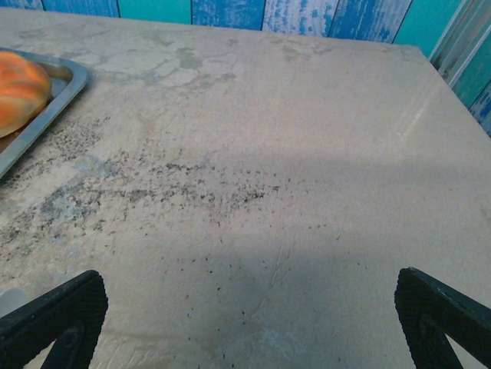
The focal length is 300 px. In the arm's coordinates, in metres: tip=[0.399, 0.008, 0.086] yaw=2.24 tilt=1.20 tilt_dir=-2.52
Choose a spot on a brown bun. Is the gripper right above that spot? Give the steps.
Brown bun: pixel (24, 81)
Where the gripper would land: (232, 346)
Offset right in the image ≈ -0.174 m
Offset up in the image ≈ 0.177 m
Image right, in the arm's axes = (cos(yaw), sin(yaw)) = (cos(2.24), sin(2.24)) = (-0.620, 0.784)
Image up, in the arm's axes = (-sin(yaw), cos(yaw)) = (-0.784, -0.620)
Move = offset right × image right + offset up × image up = -0.174 × (-0.620, 0.784) + 0.177 × (-0.784, -0.620) = (-0.031, -0.246) m
New position = tip + move = (0.399, 0.008) + (-0.031, -0.246) = (0.368, -0.238) m
Distance to move = √((-0.031)² + (-0.246)²) = 0.248 m
Lined up (within 0.02 m)? 0.248 ≥ 0.02, so no
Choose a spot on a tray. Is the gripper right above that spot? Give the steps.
Tray: pixel (67, 86)
Where the gripper would land: (232, 346)
Offset right in the image ≈ -0.154 m
Offset up in the image ≈ 0.197 m
Image right, in the arm's axes = (cos(yaw), sin(yaw)) = (cos(2.24), sin(2.24)) = (-0.620, 0.784)
Image up, in the arm's axes = (-sin(yaw), cos(yaw)) = (-0.784, -0.620)
Move = offset right × image right + offset up × image up = -0.154 × (-0.620, 0.784) + 0.197 × (-0.784, -0.620) = (-0.059, -0.243) m
New position = tip + move = (0.399, 0.008) + (-0.059, -0.243) = (0.340, -0.235) m
Distance to move = √((-0.059)² + (-0.243)²) = 0.250 m
Lined up (within 0.02 m)? 0.250 ≥ 0.02, so no
